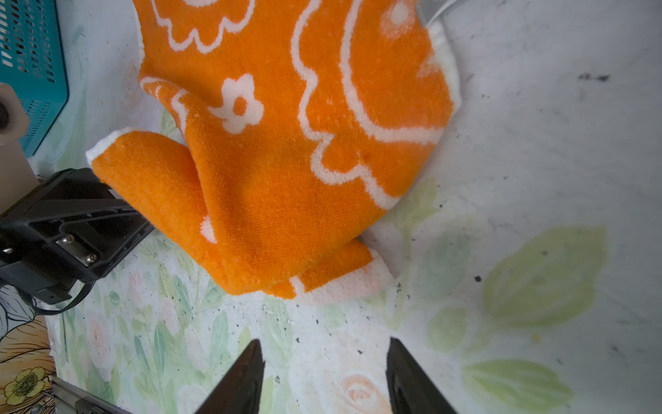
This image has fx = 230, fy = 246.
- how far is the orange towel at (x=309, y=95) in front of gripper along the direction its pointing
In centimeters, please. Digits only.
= 10.1
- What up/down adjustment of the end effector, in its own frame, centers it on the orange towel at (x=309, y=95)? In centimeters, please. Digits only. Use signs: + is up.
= 8.7
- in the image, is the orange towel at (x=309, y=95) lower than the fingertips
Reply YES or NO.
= NO.
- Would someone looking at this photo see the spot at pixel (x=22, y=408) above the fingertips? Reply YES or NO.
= NO.
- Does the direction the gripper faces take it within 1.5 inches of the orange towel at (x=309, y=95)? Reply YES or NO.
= NO.
